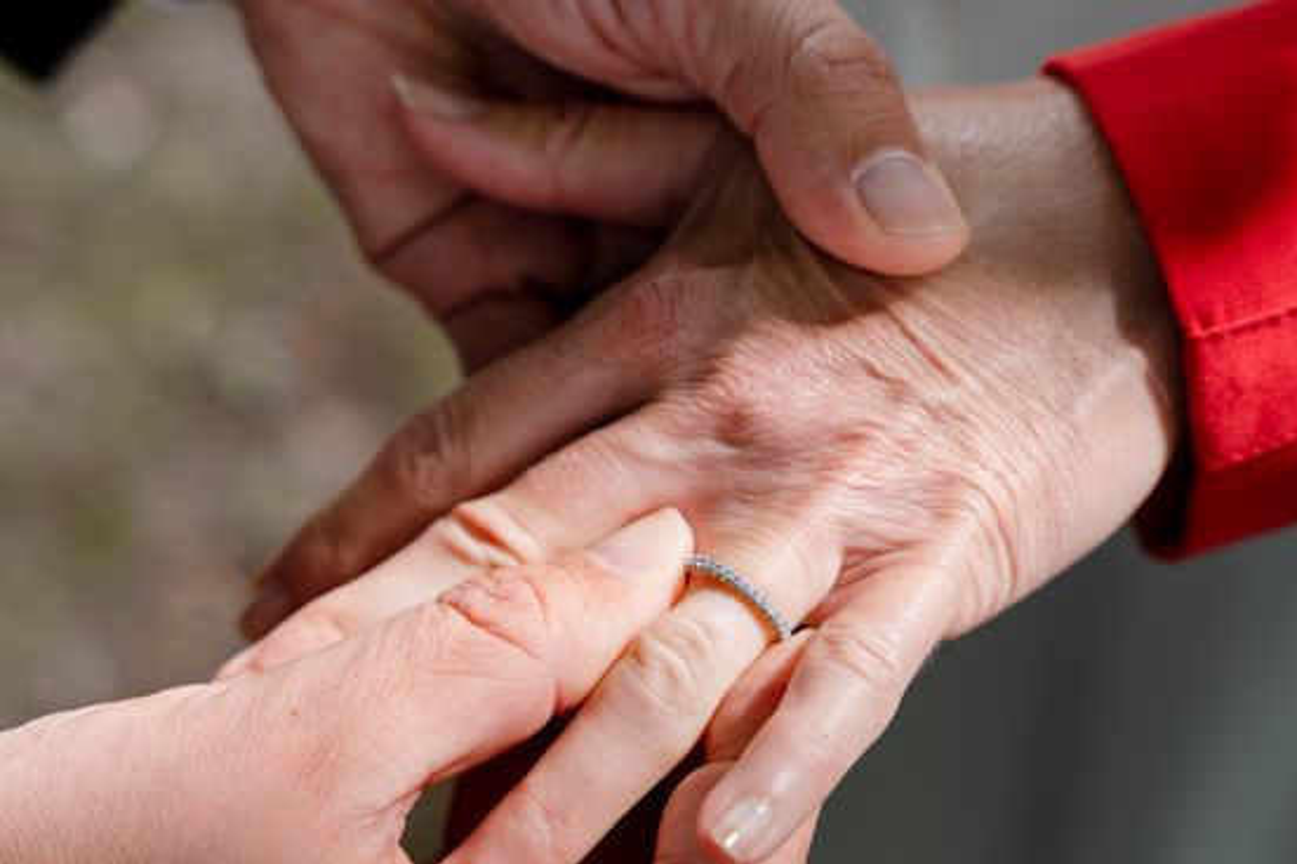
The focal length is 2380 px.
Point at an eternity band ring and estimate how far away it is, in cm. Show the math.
Pixel: (742, 592)
Edge pixels: (690, 556), (794, 632)
Size in the image = √((794 - 690)² + (632 - 556)²) = 129 px
True size ≈ 1.9 cm
Distance = focal length × true size / size in the image = 2380 × 1.9 / 129 = 35.1 cm
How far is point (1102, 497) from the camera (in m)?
0.376
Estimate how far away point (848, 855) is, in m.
0.465
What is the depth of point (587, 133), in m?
0.423
